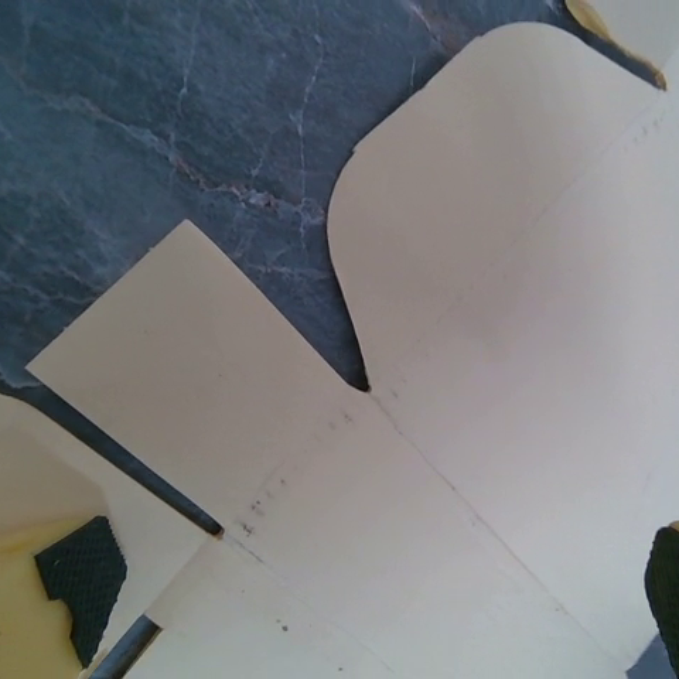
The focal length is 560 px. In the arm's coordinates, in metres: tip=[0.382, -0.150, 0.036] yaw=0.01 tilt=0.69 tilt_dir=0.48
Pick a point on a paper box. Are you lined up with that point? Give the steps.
Paper box: at (522, 354)
Spot straight below the gripper: (310, 496)
Offset right in the image ~ 0.061 m
Offset up in the image ~ 0.022 m
Image right, in the arm's axes = (cos(yaw), sin(yaw)) = (cos(0.01), sin(0.01)) = (1.000, 0.010)
Image up, in the arm's axes = (-sin(yaw), cos(yaw)) = (-0.010, 1.000)
Move = offset right * image right + offset up * image up = 0.061 * (1.000, 0.010) + 0.022 * (-0.010, 1.000) = (0.061, 0.023) m
Goal = tip + move = (0.382, -0.150) + (0.061, 0.023) = (0.443, -0.127) m
Distance to move = sqrt(0.061**2 + 0.023**2) = 0.065 m
Lined up (within 0.02 m)? 0.065 >= 0.02, so no
